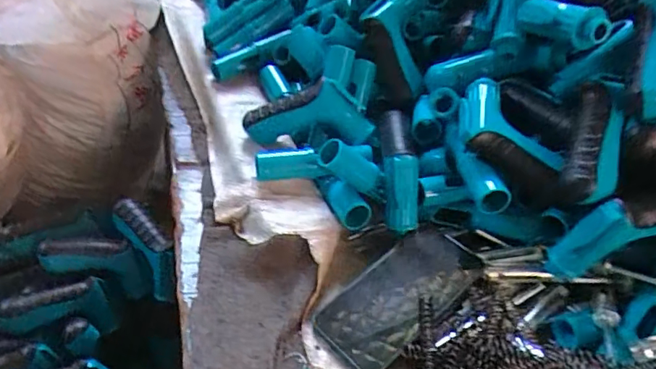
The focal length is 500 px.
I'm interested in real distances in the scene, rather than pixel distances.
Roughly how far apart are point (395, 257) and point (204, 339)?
0.190 m

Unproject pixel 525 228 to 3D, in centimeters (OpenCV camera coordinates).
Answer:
(18.8, 4.3, 48.8)

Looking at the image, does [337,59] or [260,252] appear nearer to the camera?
[260,252]

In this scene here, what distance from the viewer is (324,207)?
1.640ft

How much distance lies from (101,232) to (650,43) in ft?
2.173

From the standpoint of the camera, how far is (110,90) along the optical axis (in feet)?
2.458

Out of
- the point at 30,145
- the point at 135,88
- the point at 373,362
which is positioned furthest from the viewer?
the point at 30,145

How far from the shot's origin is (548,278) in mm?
473

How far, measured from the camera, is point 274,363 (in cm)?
40.8

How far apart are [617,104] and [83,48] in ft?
2.144

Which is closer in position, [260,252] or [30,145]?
[260,252]

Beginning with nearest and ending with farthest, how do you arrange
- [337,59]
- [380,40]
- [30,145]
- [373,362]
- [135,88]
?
[373,362] → [337,59] → [380,40] → [135,88] → [30,145]

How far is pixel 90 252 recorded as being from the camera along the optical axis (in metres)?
0.607

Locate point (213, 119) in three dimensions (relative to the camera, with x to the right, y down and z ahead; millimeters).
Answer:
(-144, -81, 625)

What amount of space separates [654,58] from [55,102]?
0.780 m

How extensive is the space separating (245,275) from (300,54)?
0.284 meters

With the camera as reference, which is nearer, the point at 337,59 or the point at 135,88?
the point at 337,59

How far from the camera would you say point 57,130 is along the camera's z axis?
82.0 centimetres

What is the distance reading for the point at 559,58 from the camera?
490mm

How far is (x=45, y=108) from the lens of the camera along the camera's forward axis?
797 mm

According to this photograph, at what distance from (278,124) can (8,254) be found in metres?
0.402

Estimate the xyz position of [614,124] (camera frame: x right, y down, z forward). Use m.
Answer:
(0.229, -0.048, 0.414)

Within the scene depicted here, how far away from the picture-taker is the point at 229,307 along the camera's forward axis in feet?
1.441
